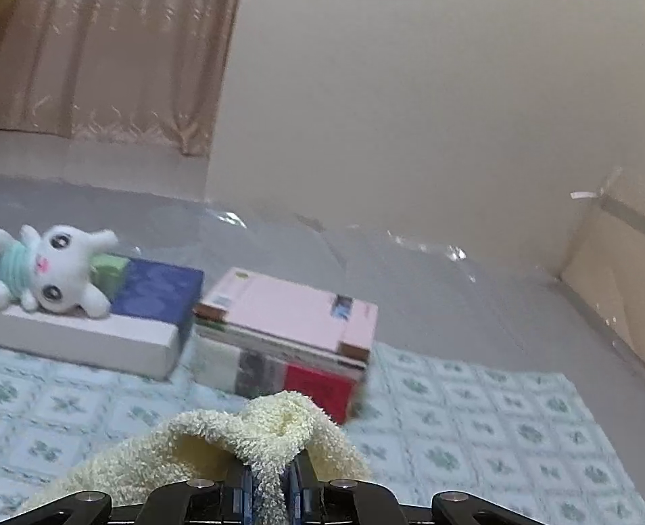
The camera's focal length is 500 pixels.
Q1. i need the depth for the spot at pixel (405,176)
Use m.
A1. 1.493 m.

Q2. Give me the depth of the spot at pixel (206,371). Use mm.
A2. 661 mm.

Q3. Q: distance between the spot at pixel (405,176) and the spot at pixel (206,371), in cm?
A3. 101.0 cm.

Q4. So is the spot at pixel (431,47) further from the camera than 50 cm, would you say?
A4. Yes.

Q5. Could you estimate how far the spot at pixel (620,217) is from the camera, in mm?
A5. 1397 mm.

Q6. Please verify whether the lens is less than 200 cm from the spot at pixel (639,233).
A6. Yes.

